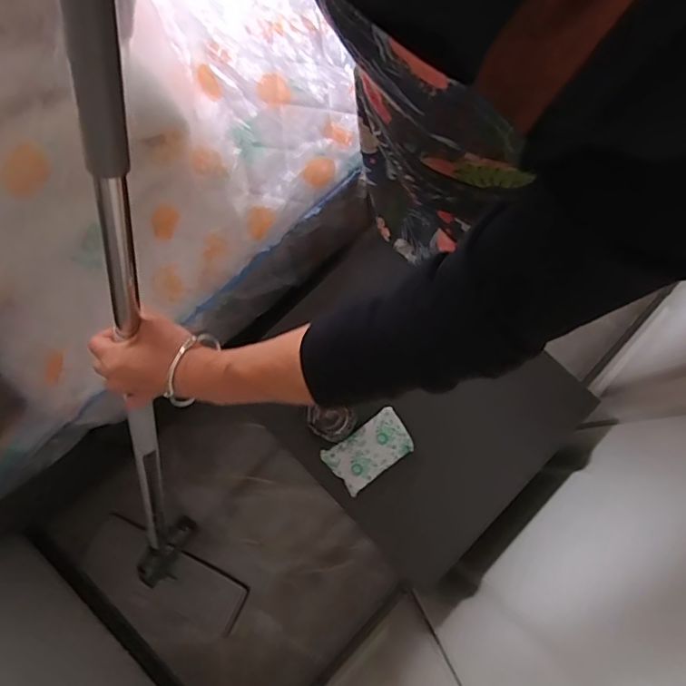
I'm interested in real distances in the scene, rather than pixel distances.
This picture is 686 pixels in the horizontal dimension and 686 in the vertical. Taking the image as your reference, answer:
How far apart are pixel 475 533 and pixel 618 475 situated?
0.219 meters

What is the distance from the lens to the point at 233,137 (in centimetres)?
81.1

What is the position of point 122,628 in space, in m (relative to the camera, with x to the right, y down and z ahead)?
(-0.435, 0.562, 1.002)

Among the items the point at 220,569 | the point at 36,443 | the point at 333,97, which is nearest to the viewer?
the point at 36,443

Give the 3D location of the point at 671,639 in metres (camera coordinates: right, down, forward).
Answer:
(0.243, 0.220, 0.378)

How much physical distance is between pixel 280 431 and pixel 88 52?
62.8 centimetres

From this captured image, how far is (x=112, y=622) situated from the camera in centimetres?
100.1

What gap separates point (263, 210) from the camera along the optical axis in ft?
2.509

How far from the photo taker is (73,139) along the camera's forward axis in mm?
597

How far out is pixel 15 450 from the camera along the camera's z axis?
655 mm

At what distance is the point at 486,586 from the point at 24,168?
2.590 ft

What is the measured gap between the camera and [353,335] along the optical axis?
0.356m

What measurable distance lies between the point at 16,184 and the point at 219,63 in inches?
16.83

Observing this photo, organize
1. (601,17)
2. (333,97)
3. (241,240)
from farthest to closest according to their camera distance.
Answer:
(333,97)
(241,240)
(601,17)

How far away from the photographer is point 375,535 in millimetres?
757

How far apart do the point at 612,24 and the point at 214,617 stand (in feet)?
3.913

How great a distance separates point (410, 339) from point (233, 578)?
99.2 centimetres

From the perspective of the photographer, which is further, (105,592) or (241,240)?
(105,592)

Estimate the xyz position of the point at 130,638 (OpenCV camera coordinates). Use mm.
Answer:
(-417, 579, 998)

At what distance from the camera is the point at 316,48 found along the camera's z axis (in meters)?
0.869

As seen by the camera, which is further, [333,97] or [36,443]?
[333,97]

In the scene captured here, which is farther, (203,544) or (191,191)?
(203,544)

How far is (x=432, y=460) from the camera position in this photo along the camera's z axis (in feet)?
2.554
